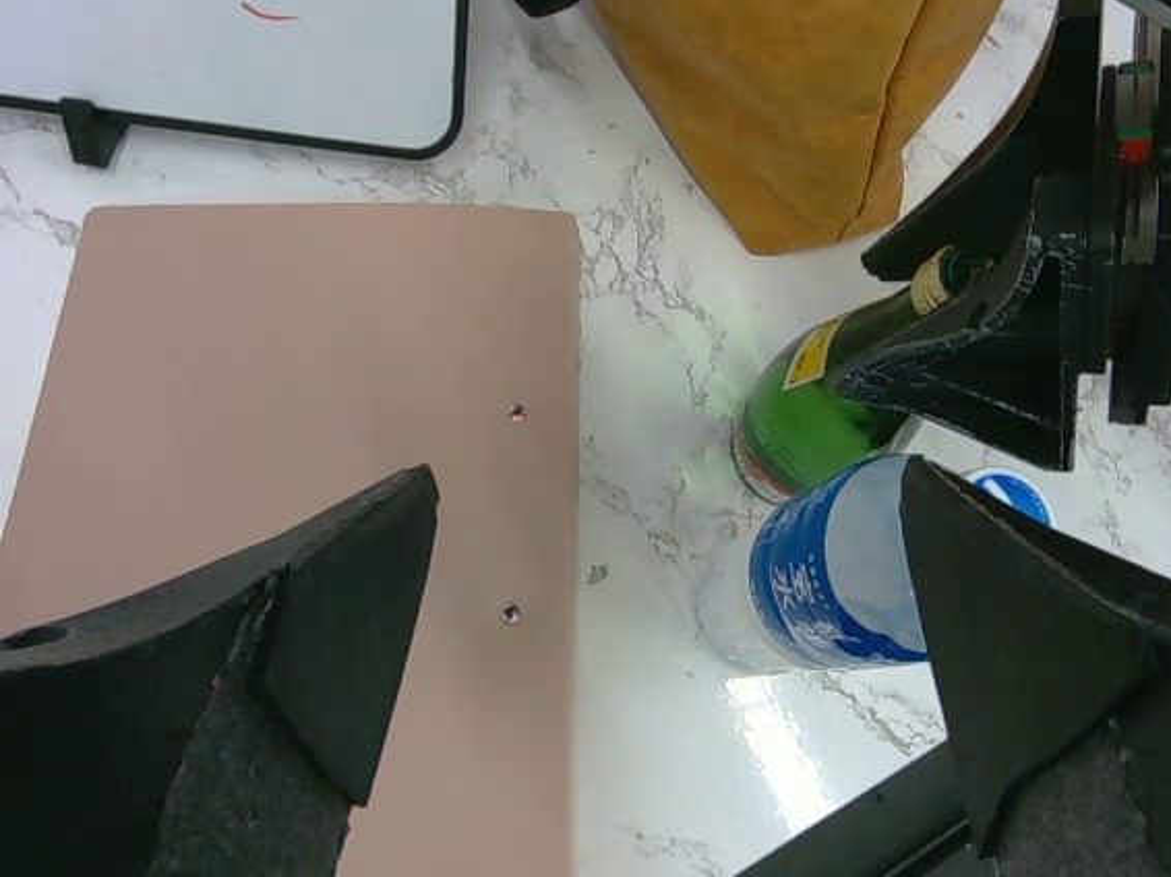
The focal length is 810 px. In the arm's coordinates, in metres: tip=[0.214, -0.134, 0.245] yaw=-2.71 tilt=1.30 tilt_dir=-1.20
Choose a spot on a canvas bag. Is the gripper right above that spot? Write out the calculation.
Canvas bag: pixel (793, 27)
Spot straight below the gripper: (573, 631)
Offset right in the image ≈ 0.072 m
Offset up in the image ≈ 0.233 m
Image right, in the arm's axes = (cos(yaw), sin(yaw)) = (cos(-2.71), sin(-2.71)) = (-0.908, -0.418)
Image up, in the arm's axes = (-sin(yaw), cos(yaw)) = (0.418, -0.908)
Move = offset right × image right + offset up × image up = 0.072 × (-0.908, -0.418) + 0.233 × (0.418, -0.908) = (0.032, -0.242) m
New position = tip + move = (0.214, -0.134) + (0.032, -0.242) = (0.246, -0.376) m
Distance to move = √(0.032² + (-0.242)²) = 0.244 m
Lined up (within 0.02 m)? 0.244 ≥ 0.02, so no
